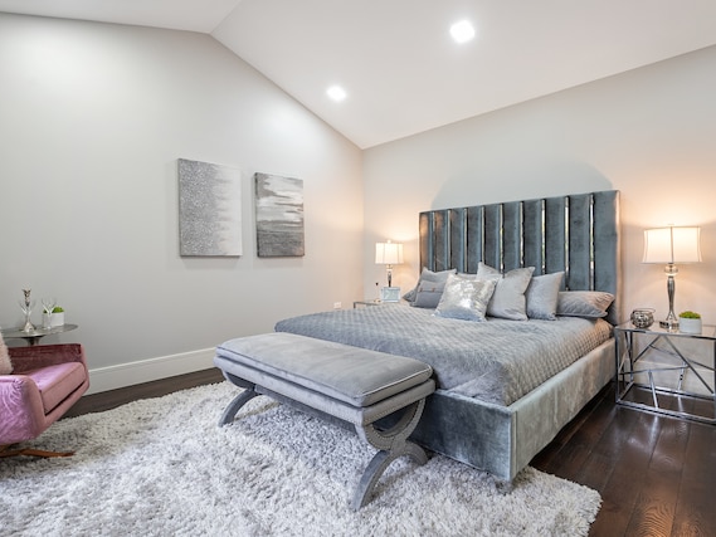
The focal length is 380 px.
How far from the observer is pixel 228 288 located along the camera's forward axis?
13.2 feet

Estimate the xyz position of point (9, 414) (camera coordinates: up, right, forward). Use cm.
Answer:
(-67, -159, 180)

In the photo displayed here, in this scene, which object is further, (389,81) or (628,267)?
(389,81)

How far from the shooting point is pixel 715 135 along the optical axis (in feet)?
8.85

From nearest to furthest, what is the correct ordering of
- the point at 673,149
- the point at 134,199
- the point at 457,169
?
the point at 673,149 → the point at 134,199 → the point at 457,169

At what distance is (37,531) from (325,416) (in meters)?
1.20

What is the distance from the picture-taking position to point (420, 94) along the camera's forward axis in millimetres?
3908

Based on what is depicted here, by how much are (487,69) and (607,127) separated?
1154 millimetres

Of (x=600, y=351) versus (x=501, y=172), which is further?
(x=501, y=172)

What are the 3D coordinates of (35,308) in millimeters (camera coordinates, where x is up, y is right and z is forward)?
(-306, -2449, 3006)

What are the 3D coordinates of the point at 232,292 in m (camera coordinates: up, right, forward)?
(-0.25, -1.31, 4.04)

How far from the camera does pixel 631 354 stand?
3.04 metres

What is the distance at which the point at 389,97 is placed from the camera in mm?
4066

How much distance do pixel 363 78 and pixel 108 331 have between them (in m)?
3.34

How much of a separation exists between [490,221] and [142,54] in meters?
3.58

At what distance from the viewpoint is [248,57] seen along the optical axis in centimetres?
404

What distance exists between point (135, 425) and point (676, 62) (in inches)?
185

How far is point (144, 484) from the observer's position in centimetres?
184

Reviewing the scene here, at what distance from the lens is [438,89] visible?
3772 mm

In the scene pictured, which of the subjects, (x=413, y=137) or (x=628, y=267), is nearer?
(x=628, y=267)

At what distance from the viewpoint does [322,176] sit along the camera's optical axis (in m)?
4.84

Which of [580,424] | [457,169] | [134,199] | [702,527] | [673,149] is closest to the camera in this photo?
[702,527]

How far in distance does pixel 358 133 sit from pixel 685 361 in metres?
4.11
